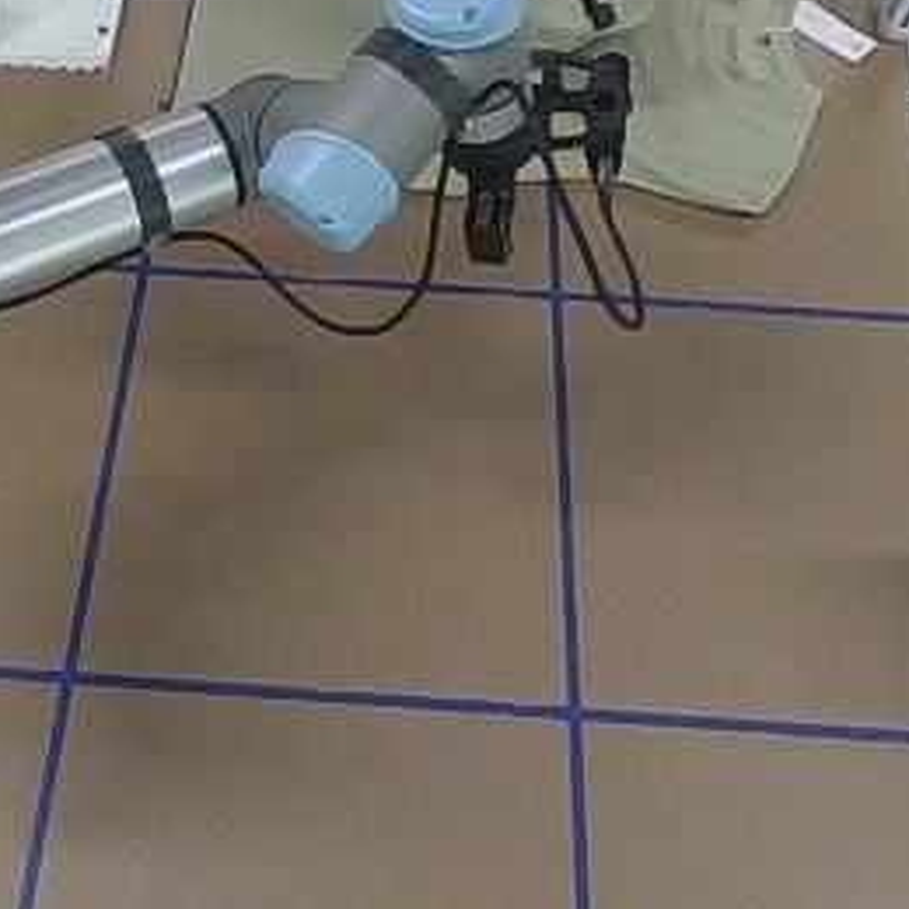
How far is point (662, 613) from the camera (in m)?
1.052
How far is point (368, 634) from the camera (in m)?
1.042
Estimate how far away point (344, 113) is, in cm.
73.8
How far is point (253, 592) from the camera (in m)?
1.062
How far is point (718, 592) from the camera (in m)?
1.063
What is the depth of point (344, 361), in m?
1.193
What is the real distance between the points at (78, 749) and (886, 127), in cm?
101.8
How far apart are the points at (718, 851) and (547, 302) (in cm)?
50.0
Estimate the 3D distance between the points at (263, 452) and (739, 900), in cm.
50.5
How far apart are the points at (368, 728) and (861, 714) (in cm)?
38.4
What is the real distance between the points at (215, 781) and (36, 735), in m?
0.144
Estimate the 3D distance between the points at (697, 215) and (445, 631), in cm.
51.9
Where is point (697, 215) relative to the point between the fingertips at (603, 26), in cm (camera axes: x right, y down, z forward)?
10.9, 17.6, 6.3
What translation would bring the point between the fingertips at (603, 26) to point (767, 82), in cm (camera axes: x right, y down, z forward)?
21.2, 2.5, 15.7
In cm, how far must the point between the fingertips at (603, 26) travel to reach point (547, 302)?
27.0
